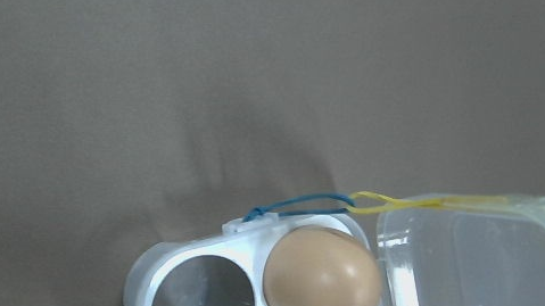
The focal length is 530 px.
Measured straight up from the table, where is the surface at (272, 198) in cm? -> 0.0
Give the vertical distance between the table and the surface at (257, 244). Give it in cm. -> 3.1
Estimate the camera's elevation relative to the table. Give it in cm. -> 22.1
